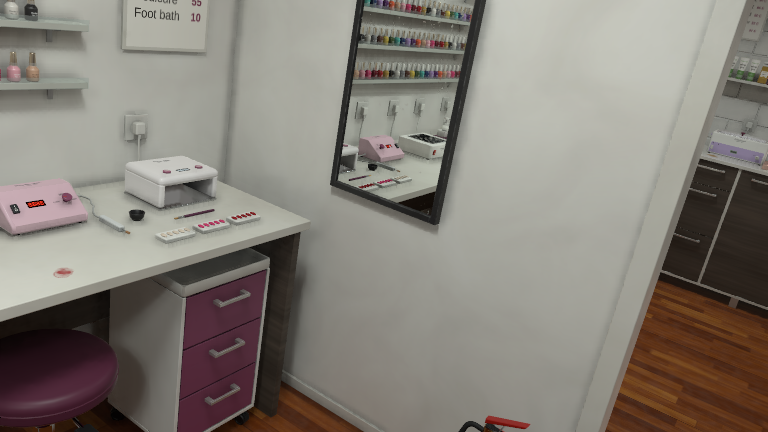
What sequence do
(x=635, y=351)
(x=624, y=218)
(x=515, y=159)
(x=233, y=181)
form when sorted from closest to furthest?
(x=624, y=218), (x=515, y=159), (x=233, y=181), (x=635, y=351)

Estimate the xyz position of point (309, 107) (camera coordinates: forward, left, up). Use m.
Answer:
(2.118, 0.255, 0.371)

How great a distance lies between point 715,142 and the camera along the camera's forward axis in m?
4.002

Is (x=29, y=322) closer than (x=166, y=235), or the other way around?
(x=166, y=235)

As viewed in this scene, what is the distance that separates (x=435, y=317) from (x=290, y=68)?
976mm

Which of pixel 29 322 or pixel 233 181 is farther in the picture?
pixel 233 181

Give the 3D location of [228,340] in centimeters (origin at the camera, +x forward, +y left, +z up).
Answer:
(194.1, 48.7, -39.0)

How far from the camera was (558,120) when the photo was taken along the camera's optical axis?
164.0 centimetres

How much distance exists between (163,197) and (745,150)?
3610 millimetres

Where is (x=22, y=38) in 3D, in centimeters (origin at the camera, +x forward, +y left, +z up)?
(166.4, 97.0, 47.6)

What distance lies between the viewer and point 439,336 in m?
1.985

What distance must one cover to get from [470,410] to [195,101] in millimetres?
1411

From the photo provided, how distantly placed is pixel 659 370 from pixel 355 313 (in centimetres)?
173.1

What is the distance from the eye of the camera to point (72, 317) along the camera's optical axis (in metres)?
2.000

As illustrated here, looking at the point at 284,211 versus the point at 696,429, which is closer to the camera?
the point at 284,211

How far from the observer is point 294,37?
2.099 metres

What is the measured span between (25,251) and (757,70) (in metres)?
4.376

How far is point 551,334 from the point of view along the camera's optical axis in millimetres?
1763

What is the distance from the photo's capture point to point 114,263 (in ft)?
4.944

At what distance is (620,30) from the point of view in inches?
59.58

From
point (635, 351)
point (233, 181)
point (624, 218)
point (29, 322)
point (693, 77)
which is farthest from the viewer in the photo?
point (635, 351)

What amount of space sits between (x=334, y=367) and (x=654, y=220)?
4.111 ft

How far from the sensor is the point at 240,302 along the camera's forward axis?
1928mm
